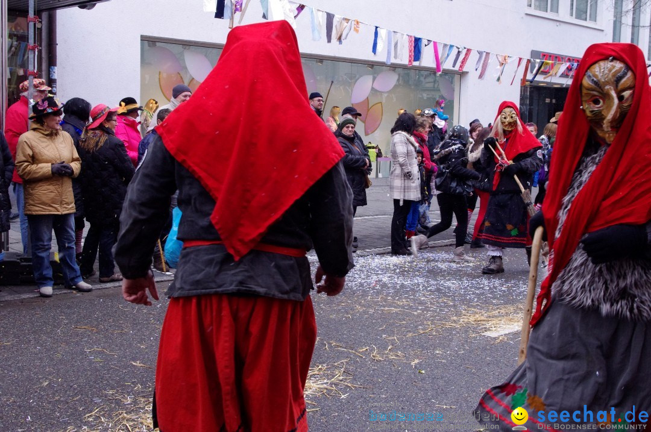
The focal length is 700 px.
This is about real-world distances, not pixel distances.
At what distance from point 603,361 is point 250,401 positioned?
4.45 feet

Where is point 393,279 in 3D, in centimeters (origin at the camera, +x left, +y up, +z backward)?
(-73, -69, -759)

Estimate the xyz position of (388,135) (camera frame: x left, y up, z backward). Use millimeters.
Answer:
(-1655, 2106, -18469)

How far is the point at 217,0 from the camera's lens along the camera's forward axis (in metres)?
8.61

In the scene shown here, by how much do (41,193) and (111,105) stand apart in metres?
6.70

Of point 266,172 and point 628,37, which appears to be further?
point 628,37

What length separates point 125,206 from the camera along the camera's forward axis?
8.34 feet

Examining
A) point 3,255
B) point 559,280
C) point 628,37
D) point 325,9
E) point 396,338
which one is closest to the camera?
point 559,280

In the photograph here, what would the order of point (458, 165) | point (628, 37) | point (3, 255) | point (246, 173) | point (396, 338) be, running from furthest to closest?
point (628, 37)
point (458, 165)
point (3, 255)
point (396, 338)
point (246, 173)

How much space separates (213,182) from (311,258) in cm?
634

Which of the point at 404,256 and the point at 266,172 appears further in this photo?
the point at 404,256

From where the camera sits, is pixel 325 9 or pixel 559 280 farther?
pixel 325 9

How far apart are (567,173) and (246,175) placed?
4.65 ft

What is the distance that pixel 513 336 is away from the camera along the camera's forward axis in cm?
553

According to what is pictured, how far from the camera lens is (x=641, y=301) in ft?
8.80

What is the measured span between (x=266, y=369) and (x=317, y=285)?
73 centimetres

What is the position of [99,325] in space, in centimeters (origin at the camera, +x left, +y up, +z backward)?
(180, -87, -558)

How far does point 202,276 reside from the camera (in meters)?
2.39

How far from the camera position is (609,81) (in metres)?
2.83

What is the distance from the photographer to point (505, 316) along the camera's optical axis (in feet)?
20.1

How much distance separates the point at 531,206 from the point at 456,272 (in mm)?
1978

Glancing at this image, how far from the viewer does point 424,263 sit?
866 centimetres

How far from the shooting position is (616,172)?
9.02ft
